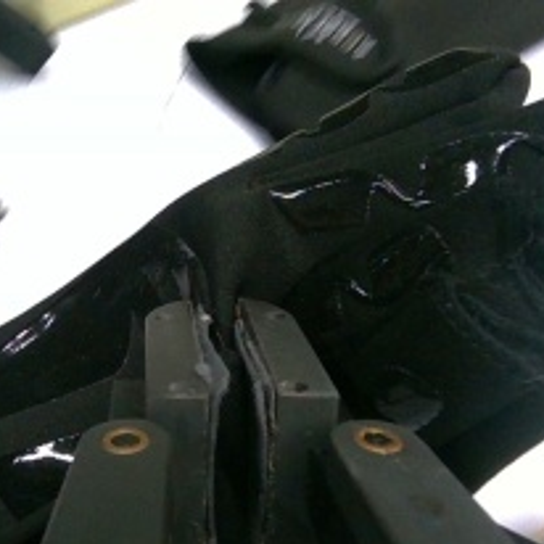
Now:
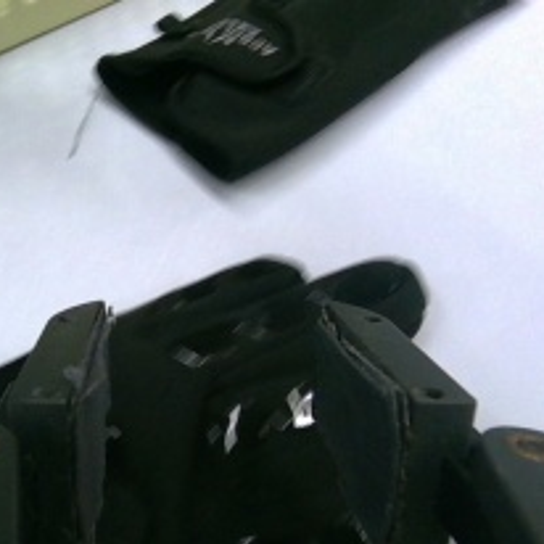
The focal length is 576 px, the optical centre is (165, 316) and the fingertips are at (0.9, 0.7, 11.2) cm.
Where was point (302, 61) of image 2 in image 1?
[397, 62]
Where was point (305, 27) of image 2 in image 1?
[405, 25]
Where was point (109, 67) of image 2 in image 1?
[199, 50]
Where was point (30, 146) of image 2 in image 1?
[115, 116]
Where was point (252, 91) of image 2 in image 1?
[344, 90]
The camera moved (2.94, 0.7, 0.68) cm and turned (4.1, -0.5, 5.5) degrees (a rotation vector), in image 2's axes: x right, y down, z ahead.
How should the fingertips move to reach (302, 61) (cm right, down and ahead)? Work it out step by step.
Same point in image 1: (397, 62)
Lens distortion: small
With the camera's turn undone = (397, 62) rotated by (-4.1, 0.5, -5.5) degrees = (373, 89)
Disparity in x = 373 - 302 = 71 px
Pixels from centre = 373 - 165 = 208 px
Depth = (focal length × move right - pixels from centre × move ahead) / disparity = (576 × 2.94 - 208 × 0.68) / 71 = (1693.44 - 141.44) / 71 = 1552 / 71 = 21.9 cm
Right of the camera = (x - centre x) × depth / focal length = (302 - 165) × 21.9 / 576 = 5.2 cm
Down from the camera = (y - centre y) × depth / focal length = (61 - 316) × 21.9 / 576 = -9.7 cm
From the fingertips = (right, down, depth) - fingertips = (5.2, -9.7, 21.9) - (0.9, 0.7, 11.2) = (4.3, -10.4, 10.7) cm
If I closed now, would that point be between the fingertips? no
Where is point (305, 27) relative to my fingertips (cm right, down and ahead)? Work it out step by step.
Same point in image 1: (405, 25)
Lens distortion: small
With the camera's turn undone = (405, 25) rotated by (-4.1, 0.5, -5.5) degrees = (376, 53)
Disparity in x = 376 - 305 = 71 px
Pixels from centre = 376 - 165 = 211 px
Depth = (focal length × move right - pixels from centre × move ahead) / disparity = (576 × 2.94 - 211 × 0.68) / 71 = (1693.44 - 143.48) / 71 = 1549.96 / 71 = 21.8 cm
Right of the camera = (x - centre x) × depth / focal length = (305 - 165) × 21.8 / 576 = 5.3 cm
Down from the camera = (y - centre y) × depth / focal length = (27 - 316) × 21.8 / 576 = -10.9 cm
From the fingertips = (right, down, depth) - fingertips = (5.3, -10.9, 21.8) - (0.9, 0.7, 11.2) = (4.4, -11.6, 10.6) cm
If I closed now, would that point be between the fingertips? no
